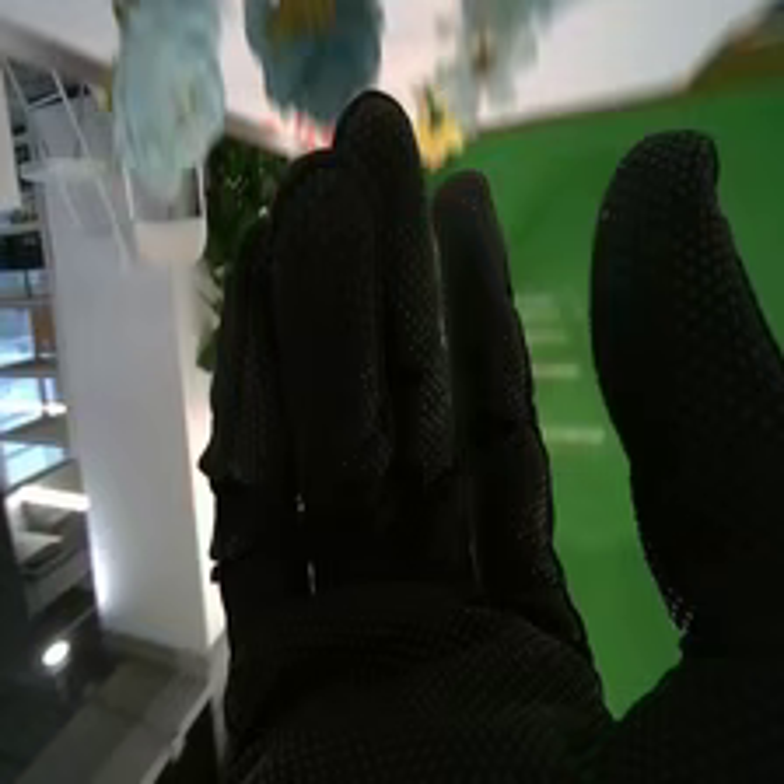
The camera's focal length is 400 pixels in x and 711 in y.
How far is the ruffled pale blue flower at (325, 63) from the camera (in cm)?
13.6
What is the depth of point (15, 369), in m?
3.607
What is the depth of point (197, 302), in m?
2.548
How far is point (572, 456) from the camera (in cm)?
121.8
